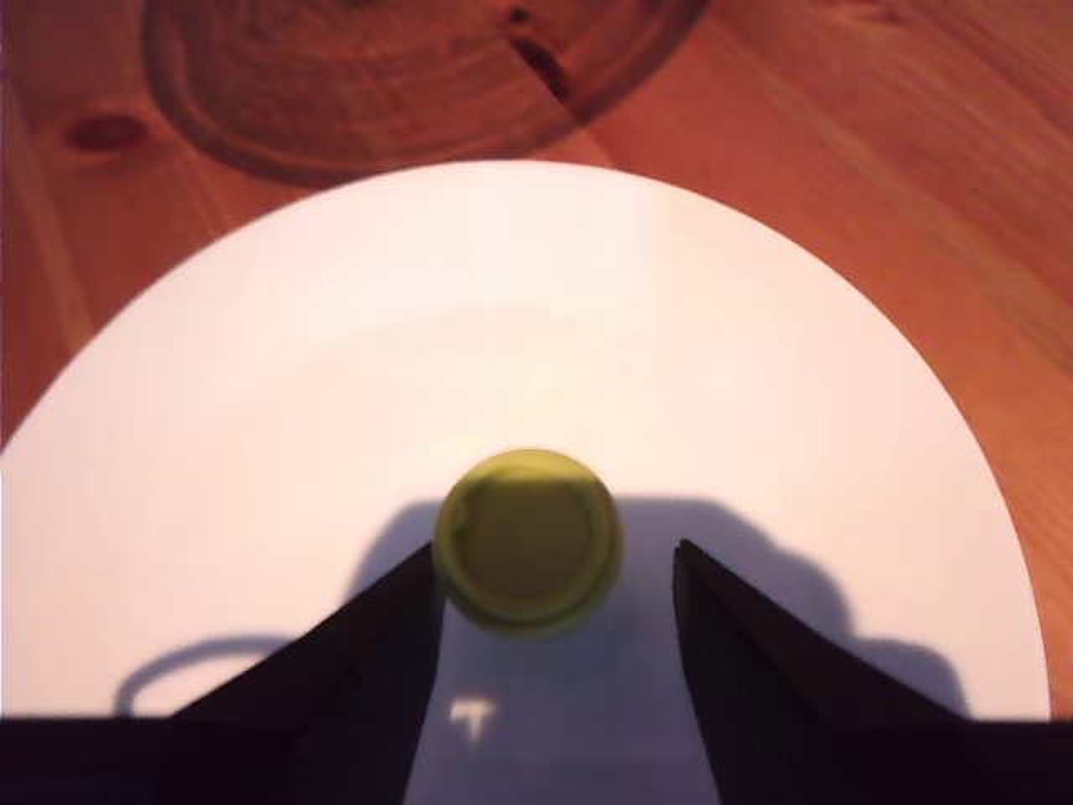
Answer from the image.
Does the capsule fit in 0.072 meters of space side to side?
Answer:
Yes
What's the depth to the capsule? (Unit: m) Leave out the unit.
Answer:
0.122
